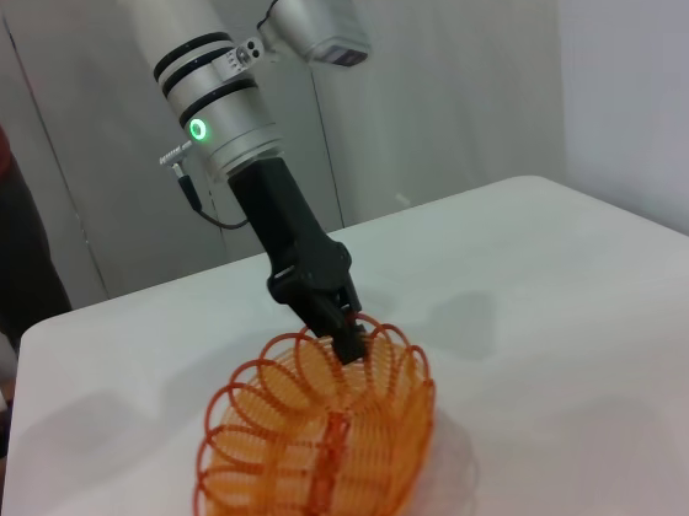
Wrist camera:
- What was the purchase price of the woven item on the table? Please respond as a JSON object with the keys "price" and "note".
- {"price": null, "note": "The price cannot be determined from the photo."}
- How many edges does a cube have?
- Twelve edges
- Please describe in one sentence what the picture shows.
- A robotic arm with a black gripper reaches down to an orange woven basket with a looped rim on a white table, with pale panels in the background.
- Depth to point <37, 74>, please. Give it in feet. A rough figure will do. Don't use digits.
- six feet
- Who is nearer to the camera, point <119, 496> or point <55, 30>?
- point <119, 496>
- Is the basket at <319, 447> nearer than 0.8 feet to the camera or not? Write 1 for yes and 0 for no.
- 0
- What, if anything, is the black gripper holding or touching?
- The rim of an orange basket
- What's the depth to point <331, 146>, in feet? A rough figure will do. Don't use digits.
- seven feet
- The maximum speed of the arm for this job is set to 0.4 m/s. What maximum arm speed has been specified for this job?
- The specified maximum arm speed is 0.4 m/s.
